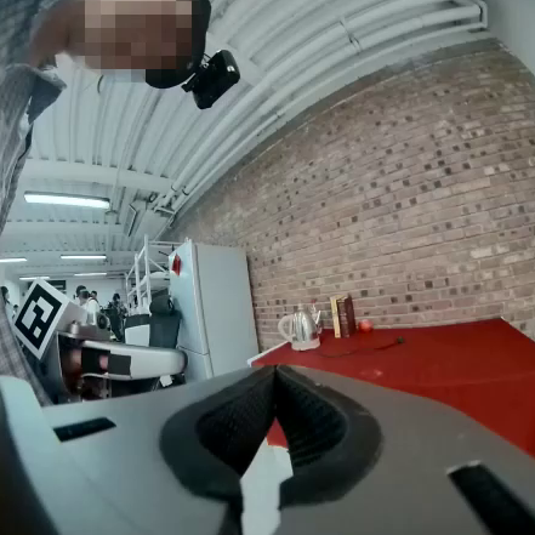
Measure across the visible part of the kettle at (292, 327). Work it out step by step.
Physical size ≈ 20.9 cm
Opposite edges: (278, 327), (317, 327)
Size in pixels = 317 - 278 = 39 px
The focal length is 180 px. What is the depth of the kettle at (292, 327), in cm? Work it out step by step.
Distance from the camera = focal length * physical size / size in pixels = 180 * 20.9 / 39 = 96.5 cm
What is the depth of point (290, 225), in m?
1.403
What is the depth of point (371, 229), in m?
1.016
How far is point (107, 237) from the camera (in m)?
3.335
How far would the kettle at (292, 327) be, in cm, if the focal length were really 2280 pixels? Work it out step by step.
Distance from the camera = focal length * physical size / size in pixels = 2280 * 20.9 / 39 = 1221.8 cm
